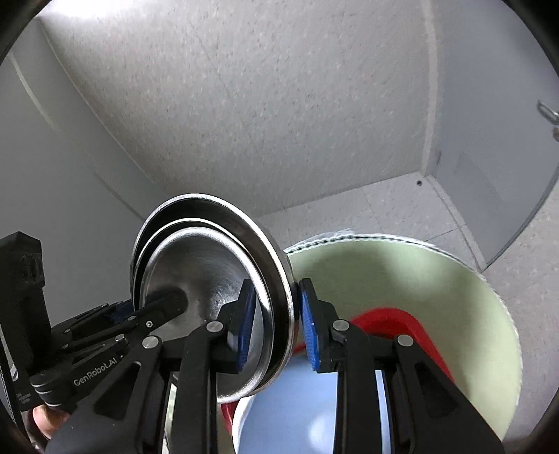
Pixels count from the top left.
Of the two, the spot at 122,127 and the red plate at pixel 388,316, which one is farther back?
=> the spot at 122,127
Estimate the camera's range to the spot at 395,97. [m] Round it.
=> 0.88m
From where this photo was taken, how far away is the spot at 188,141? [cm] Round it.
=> 105cm
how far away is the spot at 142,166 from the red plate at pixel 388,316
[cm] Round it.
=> 138cm
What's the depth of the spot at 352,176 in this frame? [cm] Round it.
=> 135cm
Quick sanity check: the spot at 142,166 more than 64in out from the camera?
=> no
